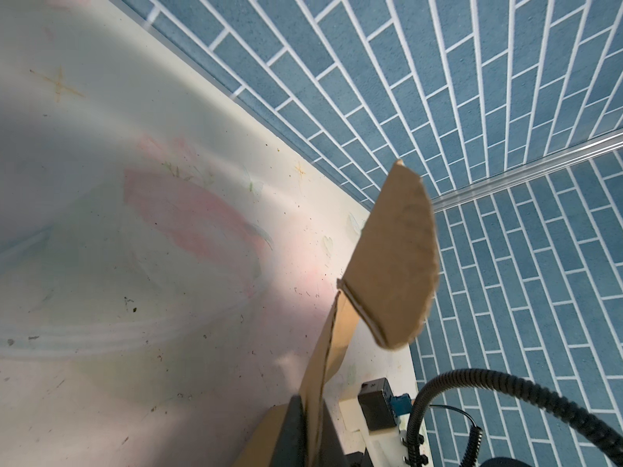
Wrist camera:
| pixel 152,386 z distance from camera | 190mm |
| depth of pixel 71,79 | 216mm |
| pixel 609,272 to pixel 52,268 straight line | 951mm |
| pixel 615,62 camera depth | 461mm |
| pixel 609,272 z-depth | 604mm |
| estimated depth of pixel 516,292 | 687mm |
| lens-to-pixel 52,268 distance | 167mm |
